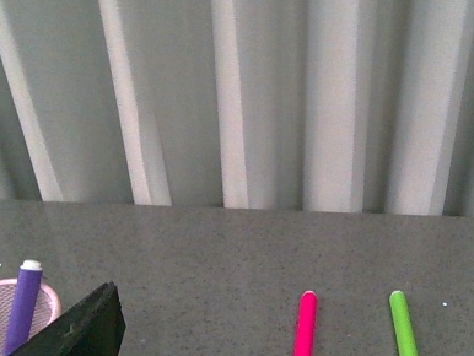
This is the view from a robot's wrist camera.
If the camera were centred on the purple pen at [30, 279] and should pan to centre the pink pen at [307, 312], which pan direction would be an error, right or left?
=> left
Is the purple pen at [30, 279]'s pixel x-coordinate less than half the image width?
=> yes
